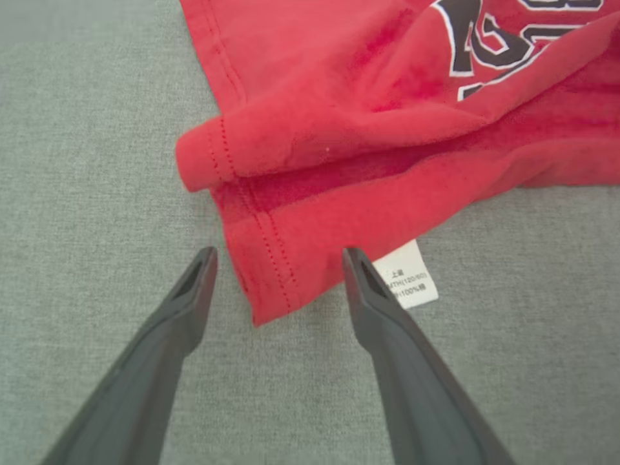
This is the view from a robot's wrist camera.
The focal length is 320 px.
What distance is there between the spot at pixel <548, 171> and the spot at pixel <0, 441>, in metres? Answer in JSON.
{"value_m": 0.254}
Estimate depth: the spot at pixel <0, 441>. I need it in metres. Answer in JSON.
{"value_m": 0.103}
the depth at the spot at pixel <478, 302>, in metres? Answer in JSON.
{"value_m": 0.137}
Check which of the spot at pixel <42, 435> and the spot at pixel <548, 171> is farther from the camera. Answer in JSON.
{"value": "spot at pixel <548, 171>"}
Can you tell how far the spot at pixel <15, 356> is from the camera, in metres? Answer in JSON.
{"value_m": 0.110}
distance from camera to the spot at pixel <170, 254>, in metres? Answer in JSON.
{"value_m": 0.128}
